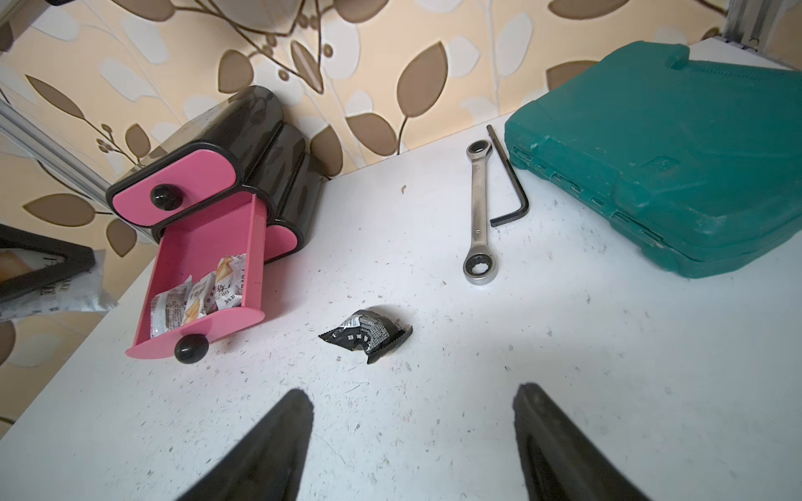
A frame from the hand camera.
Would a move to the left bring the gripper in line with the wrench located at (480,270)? no
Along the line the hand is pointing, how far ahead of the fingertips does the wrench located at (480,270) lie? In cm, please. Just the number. 19
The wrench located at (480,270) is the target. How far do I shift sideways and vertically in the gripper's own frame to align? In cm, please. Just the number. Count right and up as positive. 7, -6
